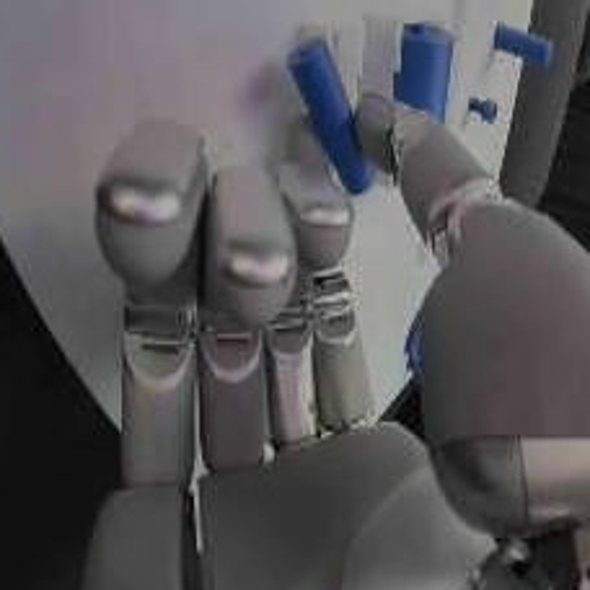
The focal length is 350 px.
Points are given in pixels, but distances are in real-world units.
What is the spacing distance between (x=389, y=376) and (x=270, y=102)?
270 millimetres

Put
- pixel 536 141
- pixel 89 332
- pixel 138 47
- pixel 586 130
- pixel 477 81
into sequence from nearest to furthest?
pixel 138 47 → pixel 89 332 → pixel 477 81 → pixel 536 141 → pixel 586 130

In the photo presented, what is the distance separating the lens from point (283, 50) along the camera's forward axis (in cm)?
11.5

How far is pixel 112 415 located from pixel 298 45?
0.143 m

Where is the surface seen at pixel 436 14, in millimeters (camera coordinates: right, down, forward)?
(71, -120, 148)

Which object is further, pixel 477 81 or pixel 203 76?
pixel 477 81

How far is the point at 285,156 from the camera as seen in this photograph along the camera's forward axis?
139 millimetres

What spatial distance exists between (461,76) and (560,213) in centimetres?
133.6

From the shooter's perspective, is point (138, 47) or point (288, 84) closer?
point (138, 47)

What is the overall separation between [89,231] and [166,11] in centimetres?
6.0

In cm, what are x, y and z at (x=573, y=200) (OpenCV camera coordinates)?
(118.5, -29.5, 114.6)

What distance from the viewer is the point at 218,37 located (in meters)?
0.099

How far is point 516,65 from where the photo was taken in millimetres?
247

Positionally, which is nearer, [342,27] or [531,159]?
[342,27]

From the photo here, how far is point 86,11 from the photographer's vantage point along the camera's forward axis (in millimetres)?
74

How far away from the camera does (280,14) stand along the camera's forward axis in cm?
10.7

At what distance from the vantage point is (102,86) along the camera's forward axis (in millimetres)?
87

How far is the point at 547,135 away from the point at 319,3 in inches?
22.25

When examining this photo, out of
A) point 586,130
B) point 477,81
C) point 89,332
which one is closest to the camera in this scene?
point 89,332

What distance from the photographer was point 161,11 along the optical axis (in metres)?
0.085

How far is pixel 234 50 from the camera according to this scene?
0.105 metres

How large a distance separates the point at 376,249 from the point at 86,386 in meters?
0.169

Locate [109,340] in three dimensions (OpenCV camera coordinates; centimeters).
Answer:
(-7.1, 1.5, 12.6)
